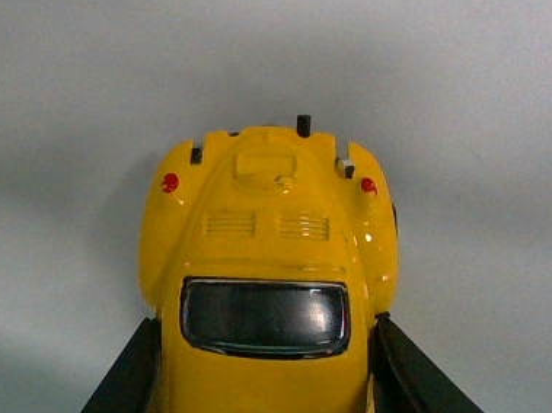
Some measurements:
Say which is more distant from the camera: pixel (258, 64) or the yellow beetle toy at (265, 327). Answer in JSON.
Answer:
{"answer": "pixel (258, 64)"}
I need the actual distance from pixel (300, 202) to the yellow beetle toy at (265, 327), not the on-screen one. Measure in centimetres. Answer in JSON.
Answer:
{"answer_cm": 2.0}
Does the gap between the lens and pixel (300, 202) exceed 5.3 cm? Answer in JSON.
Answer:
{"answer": true}
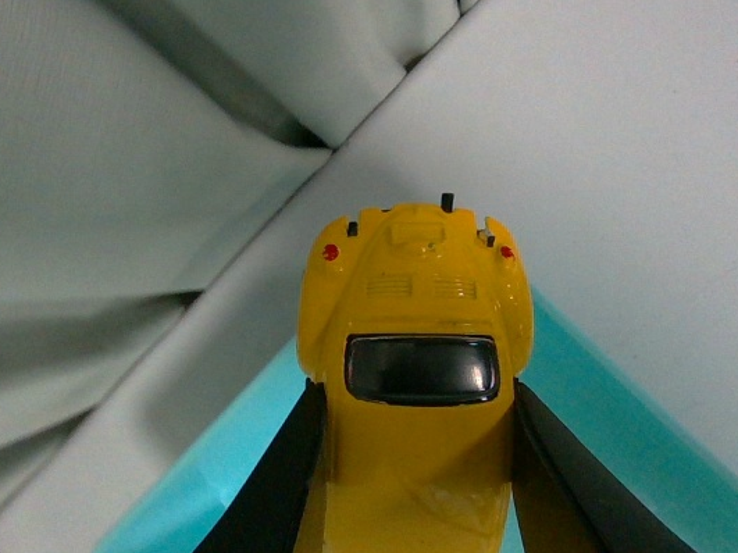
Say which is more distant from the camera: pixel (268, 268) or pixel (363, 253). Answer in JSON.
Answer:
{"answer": "pixel (268, 268)"}
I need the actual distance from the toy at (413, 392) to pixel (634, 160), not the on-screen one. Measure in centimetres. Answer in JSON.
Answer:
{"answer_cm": 27.5}
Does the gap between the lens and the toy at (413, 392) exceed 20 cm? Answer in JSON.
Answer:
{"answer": false}
